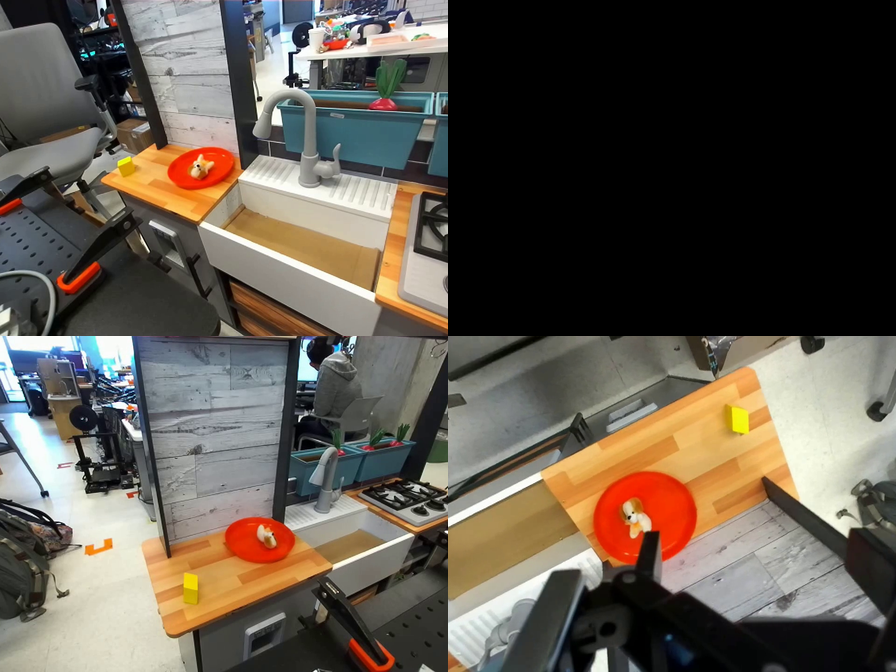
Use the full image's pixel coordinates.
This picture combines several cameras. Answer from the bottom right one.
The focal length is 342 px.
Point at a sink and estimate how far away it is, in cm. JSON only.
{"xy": [538, 565], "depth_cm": 64.6}
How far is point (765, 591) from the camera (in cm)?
46.6
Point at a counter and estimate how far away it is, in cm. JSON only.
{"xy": [692, 436], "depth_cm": 58.2}
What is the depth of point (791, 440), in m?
1.211
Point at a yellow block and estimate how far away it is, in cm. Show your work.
Pixel: (738, 420)
Endpoints: (736, 406), (738, 433)
Apparent size = √((738 − 736)² + (433 − 406)²) = 27 px
Real size ≈ 4.2 cm
Distance = focal length × real size ÷ apparent size = 342 × 4.2 ÷ 27 = 53.2 cm
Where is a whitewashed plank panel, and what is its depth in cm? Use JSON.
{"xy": [734, 574], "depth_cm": 51.7}
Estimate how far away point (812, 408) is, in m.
1.186
